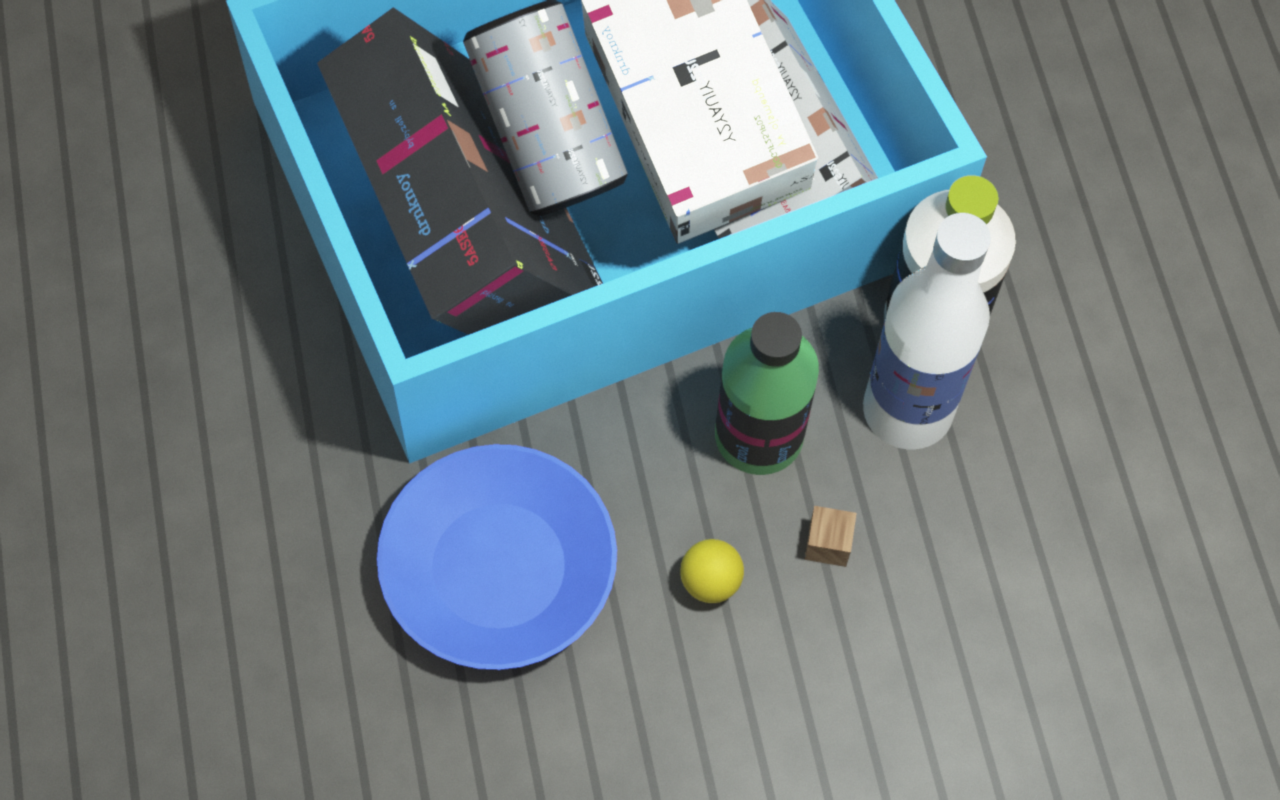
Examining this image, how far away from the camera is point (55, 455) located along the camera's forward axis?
1363 mm

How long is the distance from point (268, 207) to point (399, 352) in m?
0.233

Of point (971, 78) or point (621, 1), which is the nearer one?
point (621, 1)

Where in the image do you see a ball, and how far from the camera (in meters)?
(712,571), 1.297 meters

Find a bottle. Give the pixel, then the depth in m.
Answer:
[766,395], 1.268 m

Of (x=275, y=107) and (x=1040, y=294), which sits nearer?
(x=275, y=107)

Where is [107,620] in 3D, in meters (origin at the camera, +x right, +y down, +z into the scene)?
(-0.333, 0.138, 1.317)

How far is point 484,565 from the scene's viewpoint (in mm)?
1332

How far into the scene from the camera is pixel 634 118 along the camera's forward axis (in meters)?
1.295

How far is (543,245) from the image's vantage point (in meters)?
1.316

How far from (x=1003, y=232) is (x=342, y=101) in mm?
420

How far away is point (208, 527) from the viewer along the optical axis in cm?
134.4

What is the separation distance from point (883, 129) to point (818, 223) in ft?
0.553

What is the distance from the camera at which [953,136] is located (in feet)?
4.382

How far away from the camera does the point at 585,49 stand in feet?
4.913

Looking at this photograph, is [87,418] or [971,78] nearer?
[87,418]

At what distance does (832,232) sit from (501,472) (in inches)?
10.23

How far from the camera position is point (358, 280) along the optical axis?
4.216ft

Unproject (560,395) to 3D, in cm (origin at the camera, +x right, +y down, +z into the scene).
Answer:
(-5.2, -0.3, 137.2)
